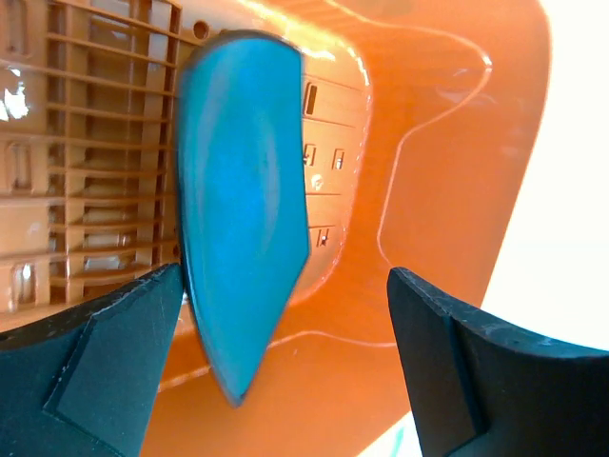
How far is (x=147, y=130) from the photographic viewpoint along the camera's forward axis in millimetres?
218

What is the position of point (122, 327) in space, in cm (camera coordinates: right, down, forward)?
(-4.8, 2.6, 10.1)

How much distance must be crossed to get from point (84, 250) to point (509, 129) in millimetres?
299

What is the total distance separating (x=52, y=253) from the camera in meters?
0.203

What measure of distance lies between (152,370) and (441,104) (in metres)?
0.284

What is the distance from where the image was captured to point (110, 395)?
95mm

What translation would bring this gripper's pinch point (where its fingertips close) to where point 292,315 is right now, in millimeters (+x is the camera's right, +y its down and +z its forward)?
(1, 60, 195)

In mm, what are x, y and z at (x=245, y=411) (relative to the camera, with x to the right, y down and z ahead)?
(-32, 112, 232)

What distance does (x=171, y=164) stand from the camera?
0.778 feet

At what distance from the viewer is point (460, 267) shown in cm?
31.1

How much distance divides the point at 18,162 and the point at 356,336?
27.3 centimetres

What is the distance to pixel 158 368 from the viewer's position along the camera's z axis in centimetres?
12.7

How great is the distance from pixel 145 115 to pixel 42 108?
0.166 ft

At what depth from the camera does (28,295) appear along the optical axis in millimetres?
201

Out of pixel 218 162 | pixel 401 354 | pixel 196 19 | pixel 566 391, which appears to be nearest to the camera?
pixel 566 391

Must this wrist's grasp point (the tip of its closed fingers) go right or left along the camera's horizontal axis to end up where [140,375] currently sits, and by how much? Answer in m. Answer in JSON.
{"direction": "left", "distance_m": 0.042}

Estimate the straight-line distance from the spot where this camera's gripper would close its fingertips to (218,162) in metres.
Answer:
0.063

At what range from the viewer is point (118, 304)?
101 mm

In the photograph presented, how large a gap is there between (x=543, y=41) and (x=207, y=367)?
0.305 metres

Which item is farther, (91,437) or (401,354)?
(401,354)

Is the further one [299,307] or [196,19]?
[299,307]

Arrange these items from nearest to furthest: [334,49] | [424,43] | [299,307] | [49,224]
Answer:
[49,224] → [424,43] → [334,49] → [299,307]

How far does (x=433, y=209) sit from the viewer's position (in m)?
0.321

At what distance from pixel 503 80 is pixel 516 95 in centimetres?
1.4

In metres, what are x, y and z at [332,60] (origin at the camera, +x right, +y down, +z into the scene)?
(0.029, -0.140, 0.303)

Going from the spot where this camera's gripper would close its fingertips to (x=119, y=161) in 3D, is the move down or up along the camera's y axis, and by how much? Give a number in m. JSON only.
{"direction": "up", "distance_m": 0.057}

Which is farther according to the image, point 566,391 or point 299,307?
point 299,307
